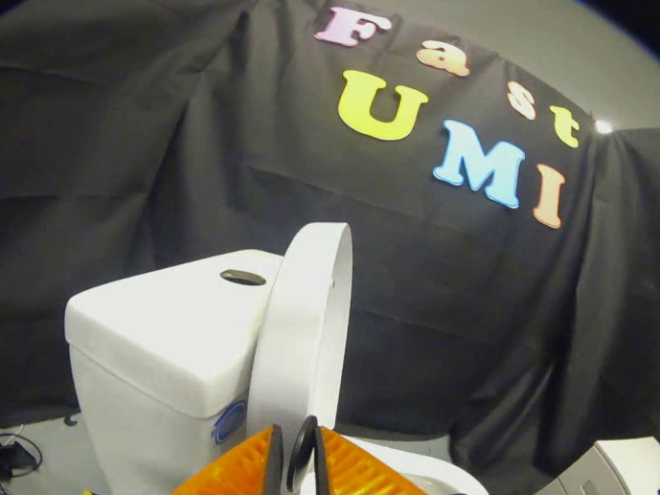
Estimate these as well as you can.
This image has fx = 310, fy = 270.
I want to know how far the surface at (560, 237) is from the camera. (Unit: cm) It's 106.8 cm away.
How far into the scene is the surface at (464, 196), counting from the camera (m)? Around 1.063 m.
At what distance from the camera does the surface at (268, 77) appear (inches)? Looks like 39.1 in.
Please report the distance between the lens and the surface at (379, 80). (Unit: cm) I'd estimate 106.0 cm.
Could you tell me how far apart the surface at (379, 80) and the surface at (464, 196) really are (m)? It comes to 0.623 m.
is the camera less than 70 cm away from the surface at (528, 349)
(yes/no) no
